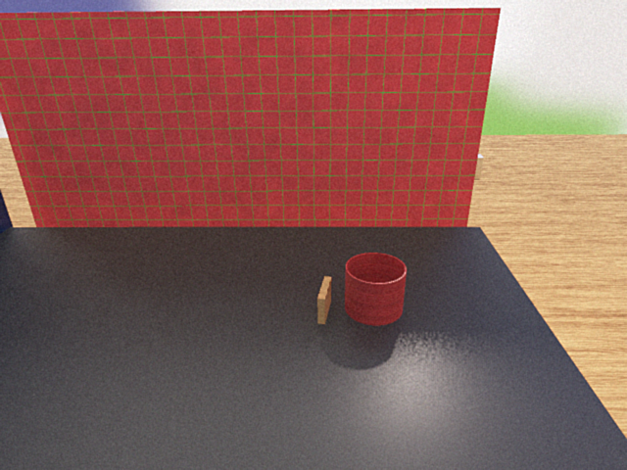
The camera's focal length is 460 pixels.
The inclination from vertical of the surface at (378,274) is 0 deg.
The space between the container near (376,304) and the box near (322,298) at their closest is 29 millimetres.
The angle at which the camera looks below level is 27 deg.
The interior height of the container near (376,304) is 89 millimetres.
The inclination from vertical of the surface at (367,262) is 0 deg.
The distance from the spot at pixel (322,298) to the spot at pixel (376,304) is 98 millimetres.
